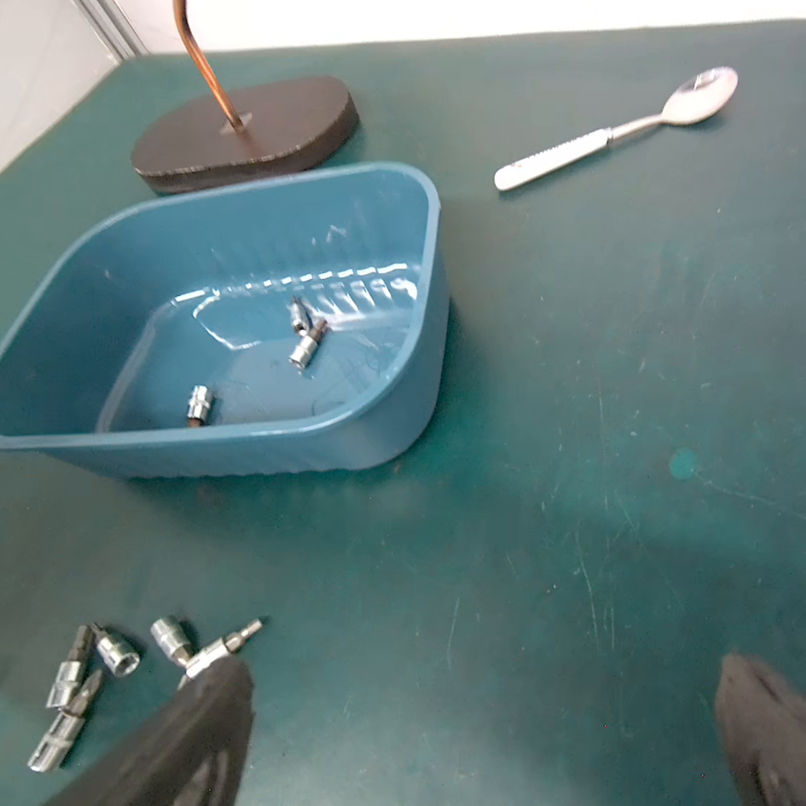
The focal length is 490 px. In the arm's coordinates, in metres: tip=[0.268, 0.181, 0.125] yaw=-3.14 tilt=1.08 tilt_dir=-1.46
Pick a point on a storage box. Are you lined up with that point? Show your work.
Storage box: at (216, 445)
Going straight down, the gripper lands at: (541, 738)
Error right in the picture ≈ -0.135 m
Error up in the picture ≈ 0.103 m
Picture right, in the arm's axes = (cos(yaw), sin(yaw)) = (cos(-3.14), sin(-3.14)) = (-1.000, -0.002)
Picture up, in the arm's axes = (-sin(yaw), cos(yaw)) = (0.002, -1.000)
Move = error right × picture right + error up × picture up = -0.135 × (-1.000, -0.002) + 0.103 × (0.002, -1.000) = (0.135, -0.103) m
New position = tip + move = (0.268, 0.181) + (0.135, -0.103) = (0.403, 0.078) m
Distance to move = √(0.135² + (-0.103)²) = 0.170 m
Lined up (within 0.02 m)? 0.170 ≥ 0.02, so no
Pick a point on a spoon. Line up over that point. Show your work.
Spoon: at (615, 129)
Going straight down, the gripper lands at: (541, 738)
Error right in the picture ≈ 0.083 m
Error up in the picture ≈ 0.361 m
Picture right, in the arm's axes = (cos(yaw), sin(yaw)) = (cos(-3.14), sin(-3.14)) = (-1.000, -0.002)
Picture up, in the arm's axes = (-sin(yaw), cos(yaw)) = (0.002, -1.000)
Move = error right × picture right + error up × picture up = 0.083 × (-1.000, -0.002) + 0.361 × (0.002, -1.000) = (-0.082, -0.361) m
New position = tip + move = (0.268, 0.181) + (-0.082, -0.361) = (0.186, -0.180) m
Distance to move = √((-0.082)² + (-0.361)²) = 0.370 m
Lined up already (within 0.02 m)? 0.370 ≥ 0.02, so no
